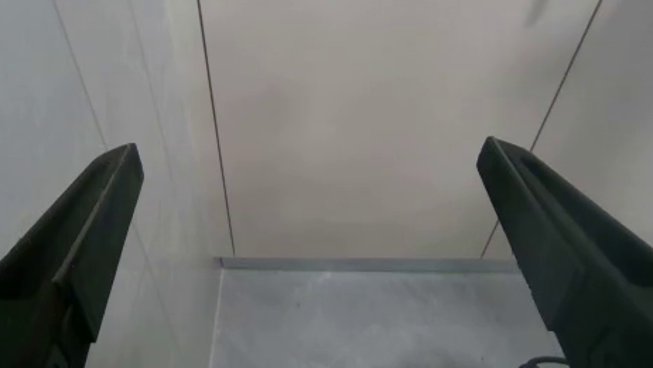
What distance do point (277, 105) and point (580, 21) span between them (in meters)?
0.332

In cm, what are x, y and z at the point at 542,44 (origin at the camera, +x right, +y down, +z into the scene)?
(23.0, -15.1, 51.8)

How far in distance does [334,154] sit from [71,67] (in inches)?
15.08

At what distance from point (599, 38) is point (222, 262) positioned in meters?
0.652

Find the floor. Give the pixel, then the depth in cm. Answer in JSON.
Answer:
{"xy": [393, 341], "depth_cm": 79.1}

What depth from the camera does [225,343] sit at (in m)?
0.755

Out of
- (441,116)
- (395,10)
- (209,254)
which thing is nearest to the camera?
(395,10)

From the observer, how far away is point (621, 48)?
532 mm

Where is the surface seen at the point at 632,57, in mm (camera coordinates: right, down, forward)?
(337, -141, 541)

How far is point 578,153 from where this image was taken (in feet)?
2.100

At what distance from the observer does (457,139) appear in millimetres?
603

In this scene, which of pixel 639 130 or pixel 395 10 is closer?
pixel 395 10

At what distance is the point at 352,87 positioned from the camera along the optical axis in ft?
1.742

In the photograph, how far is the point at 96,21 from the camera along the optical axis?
28.6cm

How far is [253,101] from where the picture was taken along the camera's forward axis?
1.745 feet

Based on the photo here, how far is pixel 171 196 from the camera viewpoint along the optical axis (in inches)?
18.69

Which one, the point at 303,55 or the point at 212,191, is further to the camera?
the point at 212,191

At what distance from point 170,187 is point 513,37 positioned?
39.7 cm
